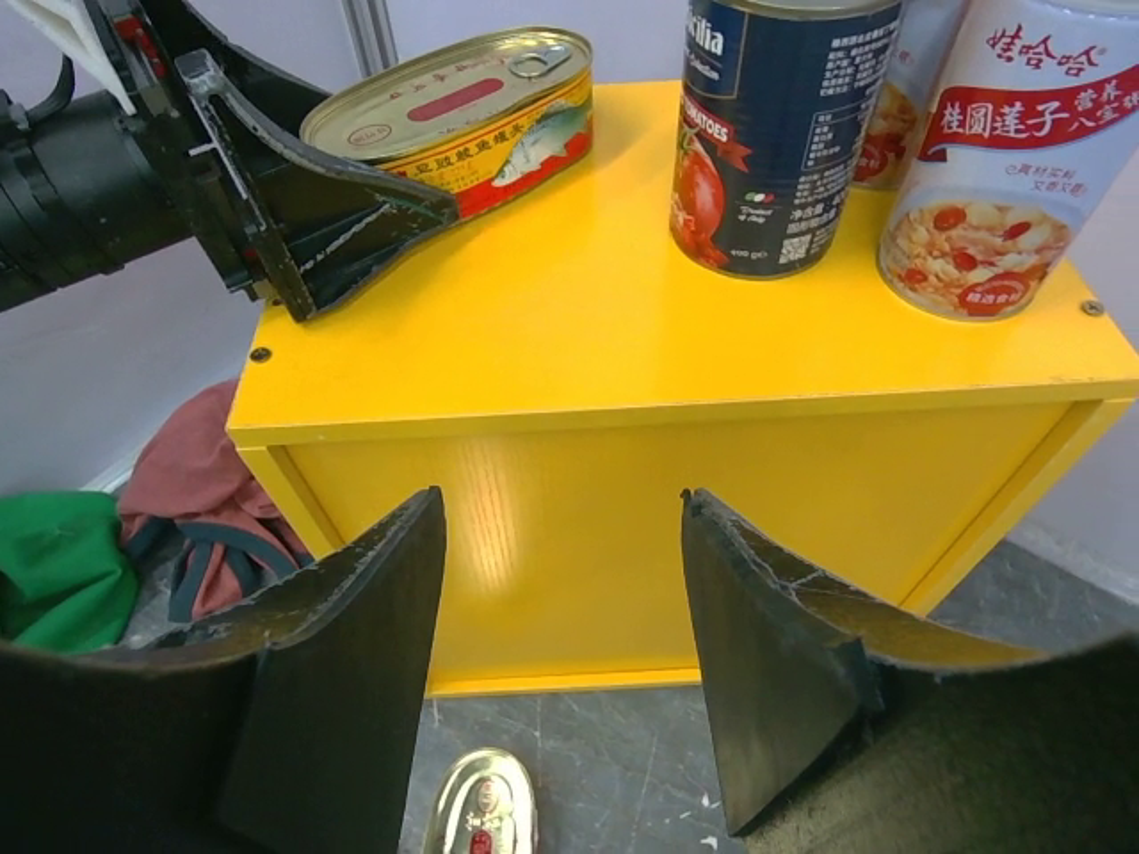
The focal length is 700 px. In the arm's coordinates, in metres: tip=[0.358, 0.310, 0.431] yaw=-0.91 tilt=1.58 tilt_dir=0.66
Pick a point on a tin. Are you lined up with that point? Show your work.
Tin: at (1034, 125)
Where the gripper would land if it went straight down: (569, 638)
Gap right in the picture ≈ 0.146 m
Gap up in the picture ≈ 0.124 m
Picture right, in the arm's axes = (cos(yaw), sin(yaw)) = (cos(-0.91), sin(-0.91)) = (0.614, -0.790)
Picture up, in the arm's axes = (-sin(yaw), cos(yaw)) = (0.790, 0.614)
Move = gap right * picture right + gap up * picture up = 0.146 * (0.614, -0.790) + 0.124 * (0.790, 0.614) = (0.188, -0.039) m
Target = tip + move = (0.358, 0.310) + (0.188, -0.039) = (0.546, 0.271) m
Distance to move = sqrt(0.188^2 + (-0.039)^2) = 0.192 m
Lined up (within 0.02 m)? 0.192 >= 0.02, so no
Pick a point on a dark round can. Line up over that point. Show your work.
Dark round can: at (785, 75)
Where the gripper would land if it went straight down: (569, 638)
Gap right in the picture ≈ 0.073 m
Gap up in the picture ≈ 0.150 m
Picture right, in the arm's axes = (cos(yaw), sin(yaw)) = (cos(-0.91), sin(-0.91)) = (0.614, -0.790)
Picture up, in the arm's axes = (-sin(yaw), cos(yaw)) = (0.790, 0.614)
Move = gap right * picture right + gap up * picture up = 0.073 * (0.614, -0.790) + 0.150 * (0.790, 0.614) = (0.163, 0.034) m
Target = tip + move = (0.358, 0.310) + (0.163, 0.034) = (0.521, 0.344) m
Distance to move = sqrt(0.163^2 + 0.034^2) = 0.167 m
Lined up already (within 0.02 m)? 0.167 >= 0.02, so no
